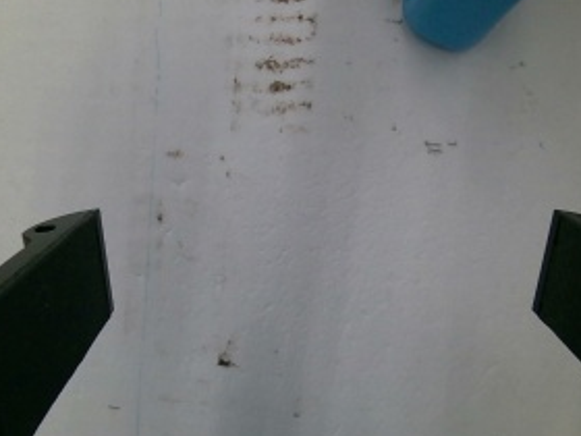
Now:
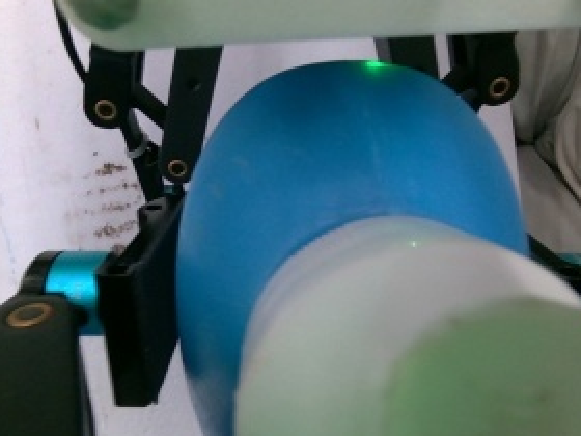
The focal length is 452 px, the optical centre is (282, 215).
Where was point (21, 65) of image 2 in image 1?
out of view
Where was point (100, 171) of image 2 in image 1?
out of view
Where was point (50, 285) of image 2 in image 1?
on the gripper
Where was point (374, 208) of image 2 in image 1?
out of view
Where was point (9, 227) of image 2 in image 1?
[163, 40]
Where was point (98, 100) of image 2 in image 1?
out of view
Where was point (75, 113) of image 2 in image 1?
out of view
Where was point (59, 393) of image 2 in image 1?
on the gripper
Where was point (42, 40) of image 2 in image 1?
out of view
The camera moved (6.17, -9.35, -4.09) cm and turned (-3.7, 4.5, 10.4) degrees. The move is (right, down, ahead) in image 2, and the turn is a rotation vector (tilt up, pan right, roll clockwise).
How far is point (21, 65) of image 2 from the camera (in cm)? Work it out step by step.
In image 1: out of view, so can't triangulate
Depth ≈ 25.0 cm
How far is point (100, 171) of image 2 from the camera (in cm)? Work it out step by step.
In image 1: out of view, so can't triangulate
Depth ≈ 25.5 cm
